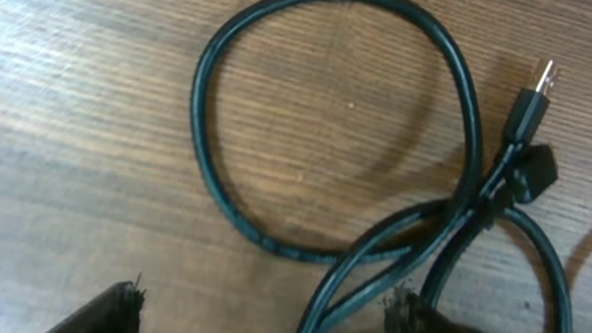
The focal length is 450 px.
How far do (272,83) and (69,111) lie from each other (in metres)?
0.074

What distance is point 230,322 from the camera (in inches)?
6.67

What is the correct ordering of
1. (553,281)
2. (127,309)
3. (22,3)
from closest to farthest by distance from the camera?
(127,309)
(22,3)
(553,281)

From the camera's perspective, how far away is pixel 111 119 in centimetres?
15.6

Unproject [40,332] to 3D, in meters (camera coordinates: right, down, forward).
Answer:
(-0.095, 0.062, 0.160)

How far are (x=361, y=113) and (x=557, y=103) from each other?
0.257 feet

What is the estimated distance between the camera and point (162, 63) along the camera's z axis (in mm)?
156

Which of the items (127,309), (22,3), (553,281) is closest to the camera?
(127,309)

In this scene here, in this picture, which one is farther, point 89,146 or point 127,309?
point 89,146

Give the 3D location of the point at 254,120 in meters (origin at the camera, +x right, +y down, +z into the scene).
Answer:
(-0.015, -0.017, 0.163)

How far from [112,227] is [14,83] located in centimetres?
6.2

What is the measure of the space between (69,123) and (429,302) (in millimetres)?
148

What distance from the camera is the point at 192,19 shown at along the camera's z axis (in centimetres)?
15.6

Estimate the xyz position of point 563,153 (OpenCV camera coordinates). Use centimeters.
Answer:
(10.5, -0.5, 18.1)

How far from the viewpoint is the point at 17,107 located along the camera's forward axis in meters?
0.151

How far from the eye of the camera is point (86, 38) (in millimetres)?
152

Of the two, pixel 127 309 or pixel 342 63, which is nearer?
pixel 127 309

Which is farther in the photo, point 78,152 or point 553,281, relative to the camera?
point 553,281

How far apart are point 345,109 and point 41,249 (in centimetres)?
12.3

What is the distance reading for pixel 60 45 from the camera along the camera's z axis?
0.151 m

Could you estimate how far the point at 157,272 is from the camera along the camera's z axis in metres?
0.164

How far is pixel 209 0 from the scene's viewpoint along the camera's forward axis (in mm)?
156

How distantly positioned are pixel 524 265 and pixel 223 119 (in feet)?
0.434
